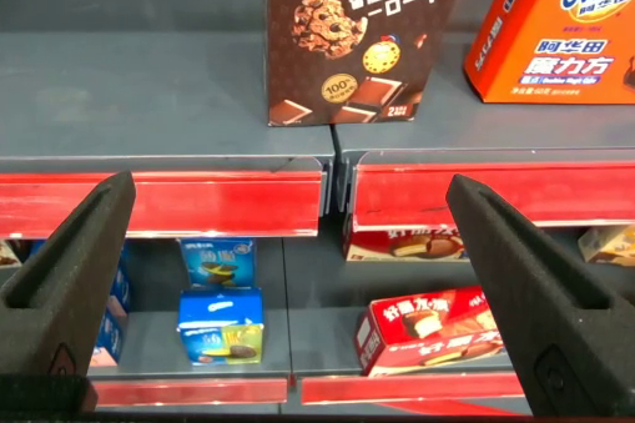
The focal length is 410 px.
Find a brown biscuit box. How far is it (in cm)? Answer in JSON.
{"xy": [354, 23], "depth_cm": 18.6}
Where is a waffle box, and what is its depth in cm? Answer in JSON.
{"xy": [426, 330], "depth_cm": 43.6}
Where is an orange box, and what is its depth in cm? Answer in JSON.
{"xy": [570, 44], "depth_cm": 20.8}
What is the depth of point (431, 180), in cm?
21.5
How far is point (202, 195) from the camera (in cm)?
21.9
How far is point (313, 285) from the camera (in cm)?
57.1
